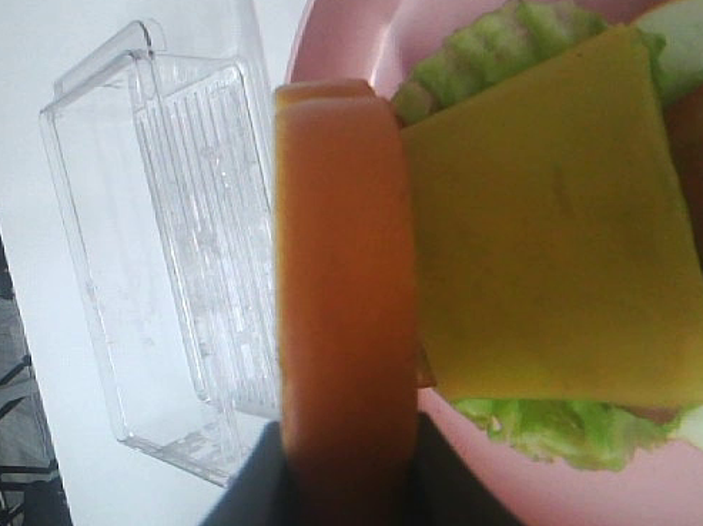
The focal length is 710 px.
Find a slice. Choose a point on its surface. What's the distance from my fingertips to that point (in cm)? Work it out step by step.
Where the fingertips would meet: at (334, 468), depth ≈ 12.0 cm
Slice: at (563, 291), depth ≈ 16.4 cm
Ahead = object depth − fingertip depth = 16.4 − 12.0 = 4.4 cm
Right of the fingertips ≈ 5.3 cm
Down from the fingertips ≈ -2.9 cm
Straight-line distance = √(ahead² + right² + down²) = √(4.4² + 5.3² + (-2.9)²) = 7.5 cm
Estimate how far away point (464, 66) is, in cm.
18.5
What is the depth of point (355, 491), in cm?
9.7
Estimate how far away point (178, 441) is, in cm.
38.1
